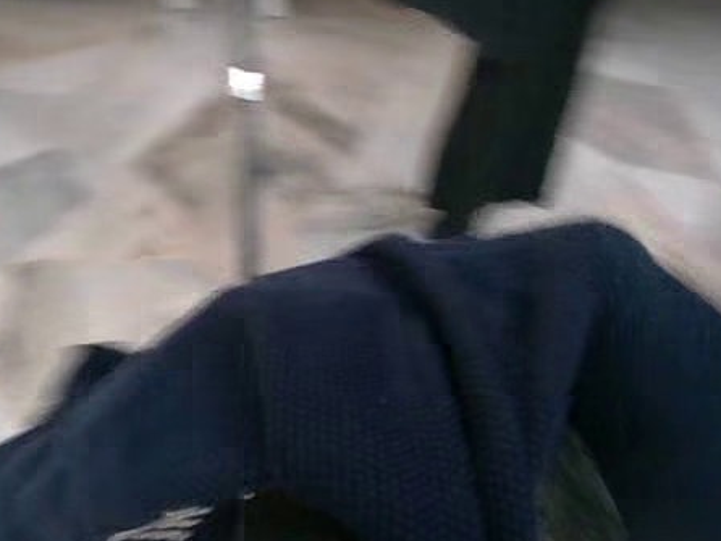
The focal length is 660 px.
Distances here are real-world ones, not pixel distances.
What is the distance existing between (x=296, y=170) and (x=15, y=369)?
50.3cm

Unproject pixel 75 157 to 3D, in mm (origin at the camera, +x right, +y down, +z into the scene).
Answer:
(-463, -184, 1055)

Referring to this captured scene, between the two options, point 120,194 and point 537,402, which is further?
point 120,194

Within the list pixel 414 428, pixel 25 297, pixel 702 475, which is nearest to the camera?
pixel 414 428

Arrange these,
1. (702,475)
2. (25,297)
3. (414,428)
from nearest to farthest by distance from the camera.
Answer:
1. (414,428)
2. (702,475)
3. (25,297)

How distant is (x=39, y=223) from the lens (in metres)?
0.971

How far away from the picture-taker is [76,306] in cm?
89.3

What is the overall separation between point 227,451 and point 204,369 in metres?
0.010

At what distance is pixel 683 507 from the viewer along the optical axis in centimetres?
8.5

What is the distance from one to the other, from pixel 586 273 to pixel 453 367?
19 millimetres

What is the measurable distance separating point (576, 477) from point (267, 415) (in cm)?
3.3

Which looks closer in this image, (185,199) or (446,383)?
(446,383)

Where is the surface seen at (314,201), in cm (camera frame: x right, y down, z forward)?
(-7.1, -10.8, 102.5)

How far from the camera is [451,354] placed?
0.219ft

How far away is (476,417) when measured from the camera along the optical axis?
0.202ft

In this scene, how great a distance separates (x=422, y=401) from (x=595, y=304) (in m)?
0.023

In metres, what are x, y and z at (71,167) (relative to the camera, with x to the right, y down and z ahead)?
(-0.462, -0.166, 1.040)

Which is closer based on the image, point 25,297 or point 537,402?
point 537,402

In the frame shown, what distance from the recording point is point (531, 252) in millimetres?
75

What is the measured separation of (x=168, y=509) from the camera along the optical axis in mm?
78

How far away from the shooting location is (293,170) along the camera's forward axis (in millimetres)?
1063

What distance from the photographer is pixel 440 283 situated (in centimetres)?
7.2
